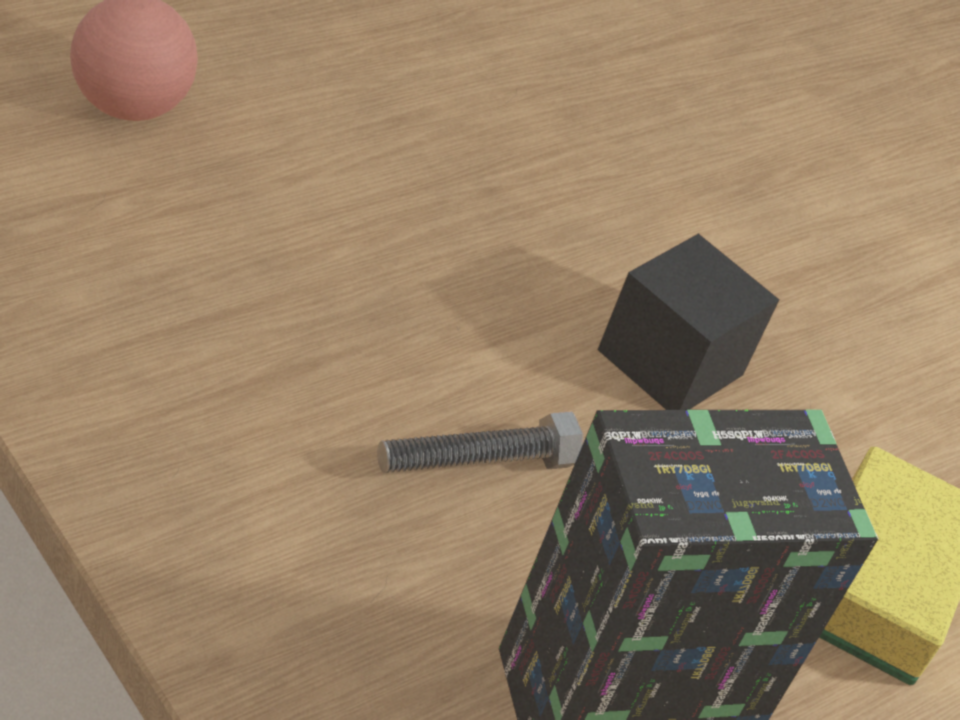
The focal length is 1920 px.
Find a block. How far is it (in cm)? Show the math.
Pixel: (687, 324)
Endpoints: (636, 383), (734, 263)
Size in pixels = √((734 − 636)² + (383 − 263)²) = 155 px
Actual size ≈ 7.9 cm
Distance = focal length × actual size / size in pixels = 1920 × 7.9 / 155 = 97.9 cm
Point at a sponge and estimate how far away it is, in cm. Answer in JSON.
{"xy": [901, 569], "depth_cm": 89.1}
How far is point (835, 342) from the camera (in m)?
1.047
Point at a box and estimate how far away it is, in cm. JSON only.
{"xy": [686, 567], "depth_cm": 71.2}
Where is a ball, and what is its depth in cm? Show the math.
Pixel: (133, 58)
Endpoints: (71, 60), (197, 60)
Size in pixels = 197 − 71 = 126 px
Actual size ≈ 6.5 cm
Distance = focal length × actual size / size in pixels = 1920 × 6.5 / 126 = 99.0 cm
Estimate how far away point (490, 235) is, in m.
1.041
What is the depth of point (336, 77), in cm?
110.5
